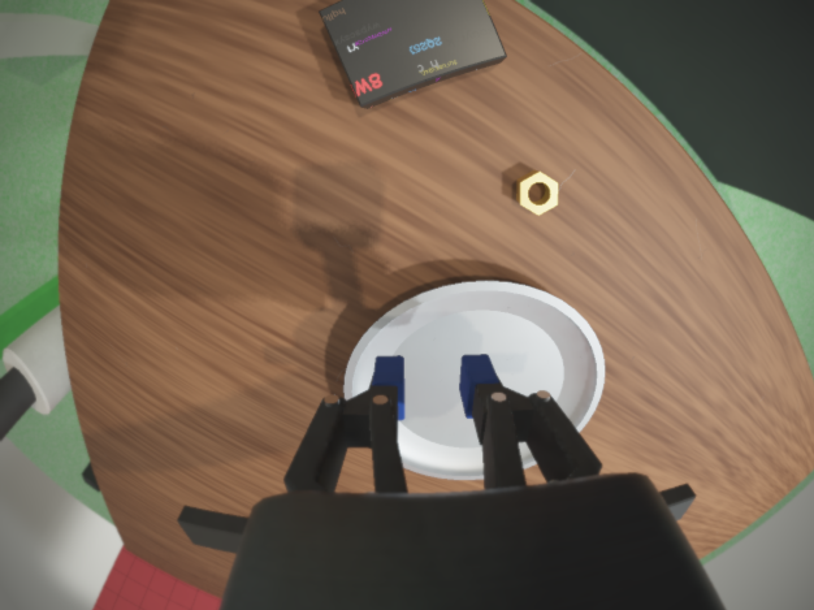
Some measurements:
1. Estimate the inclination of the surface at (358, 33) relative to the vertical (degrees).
90 degrees.
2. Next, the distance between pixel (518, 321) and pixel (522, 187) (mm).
66 mm.
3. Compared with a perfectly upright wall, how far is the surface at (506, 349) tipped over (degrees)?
90 degrees.
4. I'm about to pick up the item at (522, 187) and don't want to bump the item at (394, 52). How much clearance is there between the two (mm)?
48 mm.
